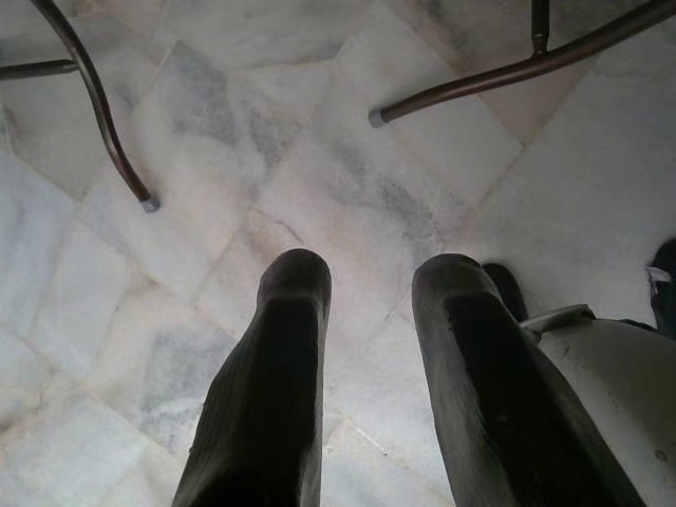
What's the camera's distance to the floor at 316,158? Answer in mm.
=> 637 mm.
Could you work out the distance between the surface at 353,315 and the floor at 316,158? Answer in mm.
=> 238 mm.
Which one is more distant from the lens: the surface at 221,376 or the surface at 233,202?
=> The surface at 233,202.
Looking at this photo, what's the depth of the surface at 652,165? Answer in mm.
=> 557 mm.
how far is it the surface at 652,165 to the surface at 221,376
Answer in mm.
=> 648 mm.
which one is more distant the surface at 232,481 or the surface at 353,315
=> The surface at 353,315.
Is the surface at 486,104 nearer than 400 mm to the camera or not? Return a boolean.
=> False
